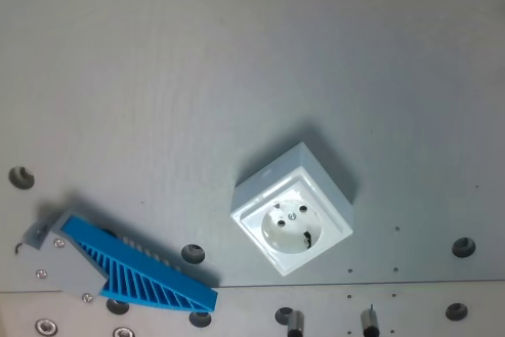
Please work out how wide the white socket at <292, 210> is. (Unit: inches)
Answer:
Approximately 2.7 in.
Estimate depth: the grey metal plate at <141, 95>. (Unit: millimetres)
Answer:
Approximately 421 mm.
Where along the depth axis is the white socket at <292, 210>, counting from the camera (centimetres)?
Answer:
Approximately 42.6 cm.
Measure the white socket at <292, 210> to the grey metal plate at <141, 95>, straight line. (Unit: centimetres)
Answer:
Approximately 12.7 cm.
